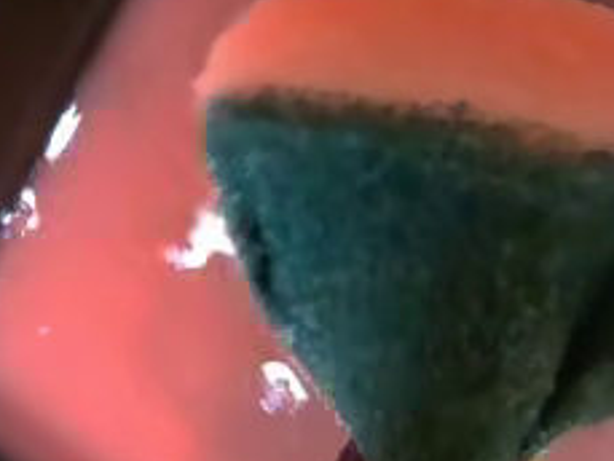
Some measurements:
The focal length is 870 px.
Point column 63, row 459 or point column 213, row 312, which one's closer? Point column 213, row 312.
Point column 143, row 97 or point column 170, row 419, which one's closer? Point column 143, row 97.
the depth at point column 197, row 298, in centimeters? 20.6 centimeters.
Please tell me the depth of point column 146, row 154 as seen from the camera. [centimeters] 19.6 centimeters.
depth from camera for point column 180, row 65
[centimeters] 18.3 centimeters.
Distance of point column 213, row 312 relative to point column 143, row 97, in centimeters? 5.1 centimeters.
